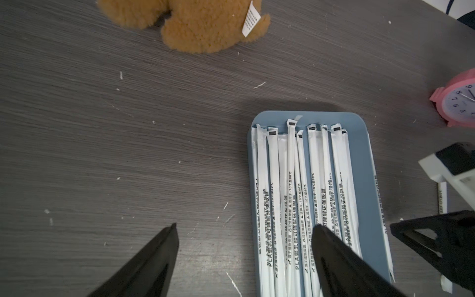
Operator: Along the gripper's axis, how far is the brown teddy bear ahead of the jaws? (in centimeters) Format: JSON
Robot: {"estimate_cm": 16.8}
Operator: how far should the hand go to the side and up or down to be in front of the brown teddy bear
(in centimeters) Format: JSON Positive means right and up.
Robot: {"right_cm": -4.3, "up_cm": 11.4}
